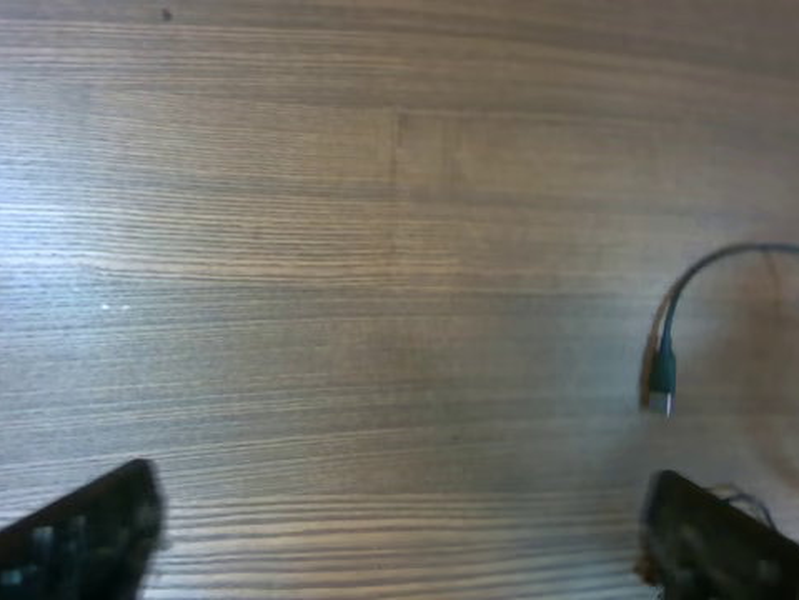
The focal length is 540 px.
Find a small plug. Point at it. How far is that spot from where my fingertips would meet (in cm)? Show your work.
Where the fingertips would meet: at (405, 493), depth ≈ 9.5 cm
Small plug: at (663, 365), depth ≈ 34.6 cm
Forward = object depth - fingertip depth = 34.6 - 9.5 = 25.1 cm
Right of the fingertips ≈ 16.4 cm
Down from the fingertips ≈ 0.8 cm
Distance = √(forward² + right² + down²) = √(25.1² + 16.4² + 0.8²) = 30.0 cm
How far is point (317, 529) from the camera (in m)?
0.307
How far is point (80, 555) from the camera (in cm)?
7.3
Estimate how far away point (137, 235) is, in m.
0.284
